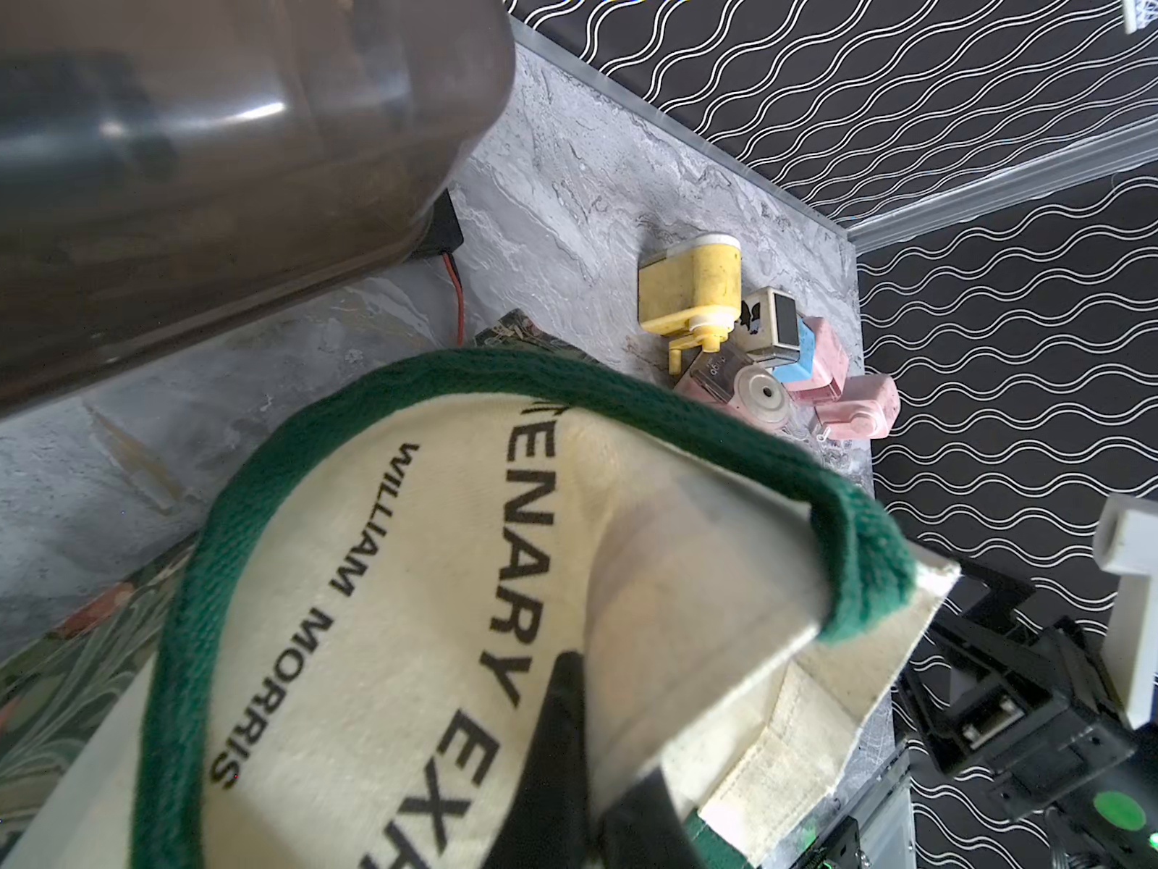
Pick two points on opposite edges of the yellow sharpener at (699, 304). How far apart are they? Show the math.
True size ≈ 8.5 cm
Opposite edges: (638, 304), (740, 304)
Size in pixels = 740 − 638 = 102 px
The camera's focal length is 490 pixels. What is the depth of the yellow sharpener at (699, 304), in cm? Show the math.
Distance = focal length × true size / size in pixels = 490 × 8.5 / 102 = 40.8 cm
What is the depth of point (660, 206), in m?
0.462
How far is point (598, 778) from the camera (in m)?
0.065
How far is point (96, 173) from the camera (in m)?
0.066
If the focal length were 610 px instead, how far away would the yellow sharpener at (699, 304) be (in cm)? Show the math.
Distance = focal length × true size / size in pixels = 610 × 8.5 / 102 = 50.8 cm
